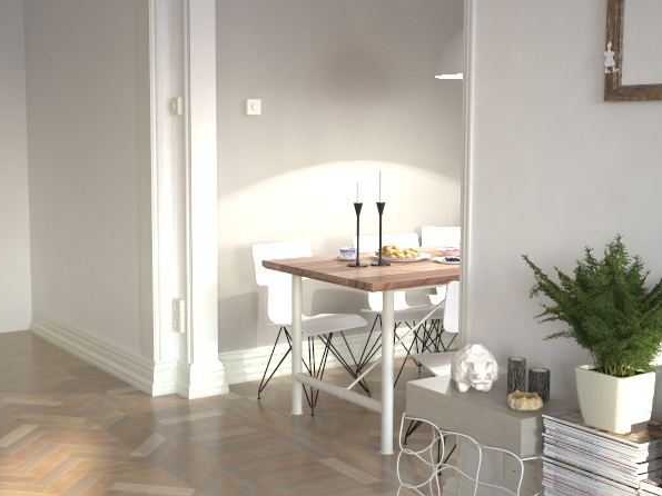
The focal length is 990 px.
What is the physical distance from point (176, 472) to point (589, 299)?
2.04 metres

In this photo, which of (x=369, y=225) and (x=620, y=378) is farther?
(x=369, y=225)

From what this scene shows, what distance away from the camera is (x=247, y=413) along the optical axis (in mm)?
4776

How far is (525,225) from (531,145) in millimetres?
249

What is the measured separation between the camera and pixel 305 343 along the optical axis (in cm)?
560

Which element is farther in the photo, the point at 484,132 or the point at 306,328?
the point at 306,328

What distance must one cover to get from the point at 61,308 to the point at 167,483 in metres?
2.66

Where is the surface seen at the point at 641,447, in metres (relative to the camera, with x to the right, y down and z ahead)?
(0.77, 0.50, 2.51)

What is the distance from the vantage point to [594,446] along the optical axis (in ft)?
8.55

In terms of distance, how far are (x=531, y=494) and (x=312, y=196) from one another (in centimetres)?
272

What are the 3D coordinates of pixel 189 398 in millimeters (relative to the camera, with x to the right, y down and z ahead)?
(-719, 766, 4996)

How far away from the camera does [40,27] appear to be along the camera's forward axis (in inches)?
244

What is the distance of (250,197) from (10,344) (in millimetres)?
2066

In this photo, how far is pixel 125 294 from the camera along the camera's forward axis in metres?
5.36

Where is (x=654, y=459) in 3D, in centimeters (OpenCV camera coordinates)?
(81, 53, 254)

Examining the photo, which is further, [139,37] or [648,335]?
[139,37]

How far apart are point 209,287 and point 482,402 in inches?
94.2

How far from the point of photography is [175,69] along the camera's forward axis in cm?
498

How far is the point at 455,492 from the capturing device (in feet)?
11.2

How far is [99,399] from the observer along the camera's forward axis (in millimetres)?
4969

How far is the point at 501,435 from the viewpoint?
2.81 meters

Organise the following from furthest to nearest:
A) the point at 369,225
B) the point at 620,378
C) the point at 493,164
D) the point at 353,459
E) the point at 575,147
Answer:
the point at 369,225, the point at 353,459, the point at 493,164, the point at 575,147, the point at 620,378

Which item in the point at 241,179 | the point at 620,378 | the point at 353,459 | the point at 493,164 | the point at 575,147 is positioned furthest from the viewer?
the point at 241,179
